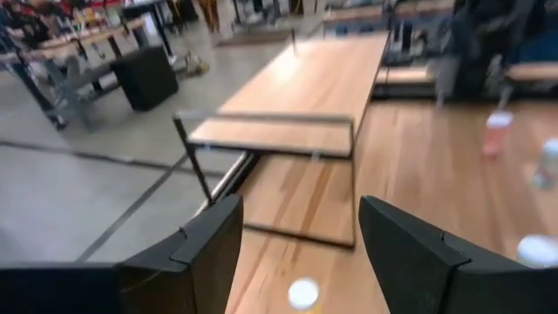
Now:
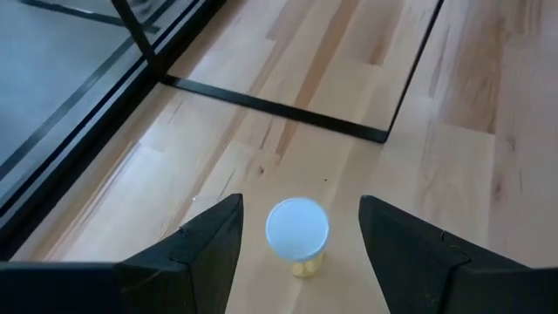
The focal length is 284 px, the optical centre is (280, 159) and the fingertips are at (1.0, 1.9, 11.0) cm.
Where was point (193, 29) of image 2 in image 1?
[235, 189]
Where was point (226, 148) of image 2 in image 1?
[261, 261]
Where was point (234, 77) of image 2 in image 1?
[263, 216]
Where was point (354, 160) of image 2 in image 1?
[337, 263]
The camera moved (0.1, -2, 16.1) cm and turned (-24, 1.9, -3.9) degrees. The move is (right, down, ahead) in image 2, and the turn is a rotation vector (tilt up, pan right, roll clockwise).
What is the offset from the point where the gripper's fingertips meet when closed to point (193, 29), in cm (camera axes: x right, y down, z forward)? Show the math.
In image 1: (235, 189)
Lens distortion: small
With the camera's turn undone = (235, 189) rotated by (24, -1.9, 3.9) degrees = (225, 63)
Shift in y = 63 - 29 = 34 px
Pixels from centre = 63 - 159 = -96 px
Depth = (focal length · move down - pixels from centre · move ahead) / shift = (284 · (-2) - (-96) · 16.1) / 34 = (-568 - (-1545.6)) / 34 = 977.6 / 34 = 28.8 cm
Right of the camera ≈ -8.9 cm
Down from the camera ≈ -13.4 cm
From the fingertips = (right, down, depth) - fingertips = (-8.9, -13.4, 28.8) - (1.0, 1.9, 11.0) = (-9.9, -15.3, 17.8) cm
Between the fingers? no
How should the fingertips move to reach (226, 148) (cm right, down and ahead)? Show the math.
In image 1: (261, 261)
Lens distortion: small
With the camera's turn undone = (261, 261) rotated by (24, -1.9, 3.9) degrees = (250, 136)
Shift in x = 250 - 226 = 24 px
Pixels from centre = 250 - 280 = -30 px
Depth = (focal length · move right - pixels from centre · move ahead) / shift = (284 · 0.1 - (-30) · 16.1) / 24 = (28.4 - (-483)) / 24 = 511.4 / 24 = 21.3 cm
Right of the camera = (x - centre x) · depth / focal length = (226 - 280) · 21.3 / 284 = -4.0 cm
Down from the camera = (y - centre y) · depth / focal length = (148 - 159) · 21.3 / 284 = -0.8 cm
From the fingertips = (right, down, depth) - fingertips = (-4.0, -0.8, 21.3) - (1.0, 1.9, 11.0) = (-5.0, -2.7, 10.3) cm
Between the fingers? no
